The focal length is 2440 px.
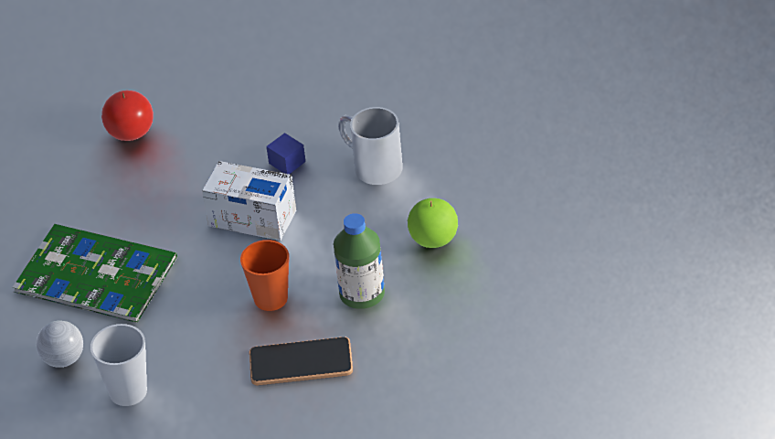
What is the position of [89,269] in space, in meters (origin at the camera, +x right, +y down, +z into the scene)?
(-0.442, 0.074, 3.619)

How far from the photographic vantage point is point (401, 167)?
12.243 ft

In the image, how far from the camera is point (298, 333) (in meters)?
3.51

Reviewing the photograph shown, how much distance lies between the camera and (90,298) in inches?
140.80

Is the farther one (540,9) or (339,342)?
(540,9)

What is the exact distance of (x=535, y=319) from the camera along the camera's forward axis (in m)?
3.50

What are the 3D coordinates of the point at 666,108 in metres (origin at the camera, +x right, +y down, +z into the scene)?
(0.434, -0.172, 3.795)

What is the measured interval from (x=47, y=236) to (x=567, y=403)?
0.85 meters

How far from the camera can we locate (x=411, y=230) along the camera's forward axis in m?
3.59

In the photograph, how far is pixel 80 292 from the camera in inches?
141.21

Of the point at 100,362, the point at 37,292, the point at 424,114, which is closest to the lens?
the point at 100,362

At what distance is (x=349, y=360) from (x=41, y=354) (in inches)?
17.21

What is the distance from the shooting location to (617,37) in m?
3.92

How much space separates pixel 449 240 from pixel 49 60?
0.80 m

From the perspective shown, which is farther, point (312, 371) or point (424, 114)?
point (424, 114)

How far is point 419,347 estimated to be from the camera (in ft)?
11.41

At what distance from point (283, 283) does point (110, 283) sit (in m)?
0.27

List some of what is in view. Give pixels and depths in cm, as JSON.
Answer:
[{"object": "book", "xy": [95, 273], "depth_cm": 361.3}]
